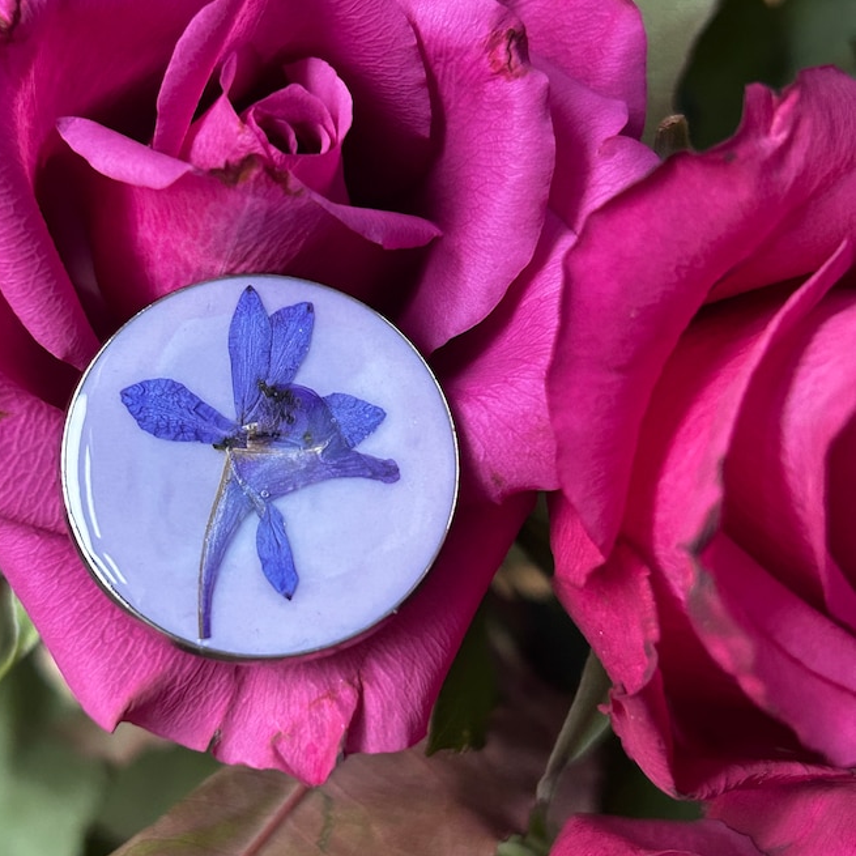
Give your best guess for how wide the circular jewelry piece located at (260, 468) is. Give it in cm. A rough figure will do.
Approx. 3 cm

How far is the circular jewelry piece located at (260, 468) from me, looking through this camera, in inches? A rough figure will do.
Approx. 7 in

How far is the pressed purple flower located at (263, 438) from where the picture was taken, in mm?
Approx. 171 mm

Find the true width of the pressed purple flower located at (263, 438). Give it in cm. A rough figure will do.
Approx. 2 cm

